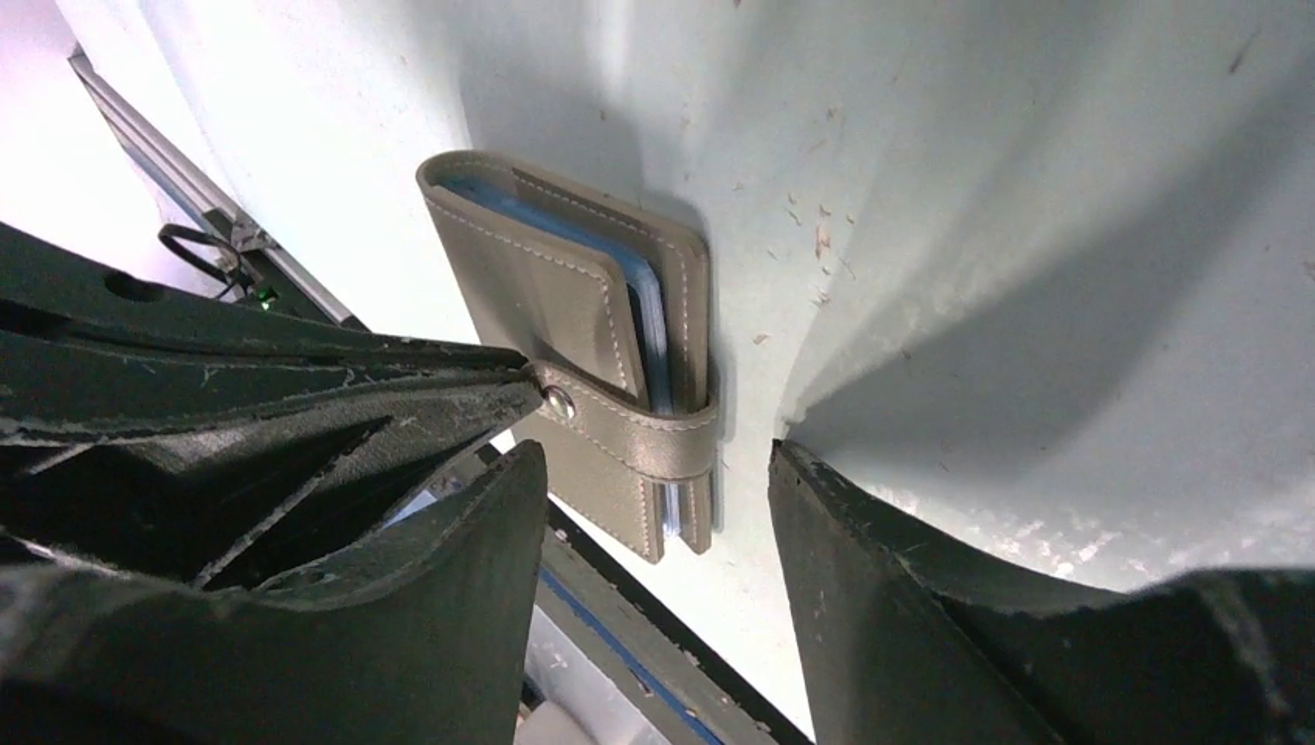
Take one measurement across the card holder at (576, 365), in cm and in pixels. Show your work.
Actual span ≈ 10.7 cm
Opposite edges: (545, 171), (693, 550)
Span in the image = √((693 − 545)² + (550 − 171)²) = 407 px
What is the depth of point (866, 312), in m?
0.110
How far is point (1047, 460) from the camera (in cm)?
10.1
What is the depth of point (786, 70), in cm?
9.6
